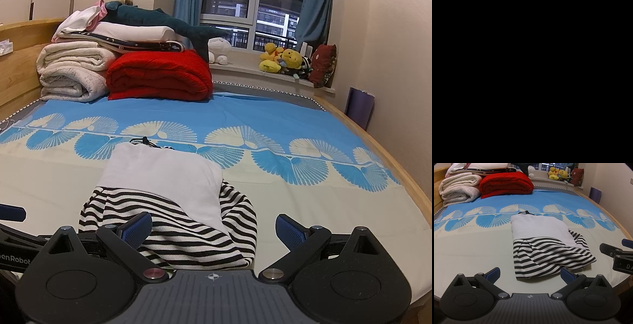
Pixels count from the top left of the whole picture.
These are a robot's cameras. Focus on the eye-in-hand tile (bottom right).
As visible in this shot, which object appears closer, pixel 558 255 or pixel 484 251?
pixel 558 255

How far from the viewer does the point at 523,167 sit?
791 millimetres

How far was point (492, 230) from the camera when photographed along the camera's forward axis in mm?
433

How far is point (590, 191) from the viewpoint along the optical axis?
1.10 metres

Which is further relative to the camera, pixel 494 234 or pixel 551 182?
pixel 551 182

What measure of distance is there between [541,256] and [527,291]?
0.12 m

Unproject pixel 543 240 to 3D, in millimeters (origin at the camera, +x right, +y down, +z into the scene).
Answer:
(39, -18, 296)

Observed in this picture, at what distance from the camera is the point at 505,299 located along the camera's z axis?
5.6cm

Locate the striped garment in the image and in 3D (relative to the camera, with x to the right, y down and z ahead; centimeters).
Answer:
(543, 248), at (3.6, 0.8, 28.4)

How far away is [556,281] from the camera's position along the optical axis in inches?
10.87

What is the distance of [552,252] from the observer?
0.915 ft

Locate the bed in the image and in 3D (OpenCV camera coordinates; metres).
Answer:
[471,243], at (-0.275, -0.011, 0.364)

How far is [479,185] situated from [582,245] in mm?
1020

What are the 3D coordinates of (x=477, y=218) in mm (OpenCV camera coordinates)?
(-352, -180, 514)

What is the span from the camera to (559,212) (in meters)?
0.63

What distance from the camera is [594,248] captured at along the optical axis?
1.287 ft

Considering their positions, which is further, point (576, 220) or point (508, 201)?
point (508, 201)

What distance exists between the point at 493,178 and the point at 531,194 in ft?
1.46

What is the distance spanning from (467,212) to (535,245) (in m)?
0.67
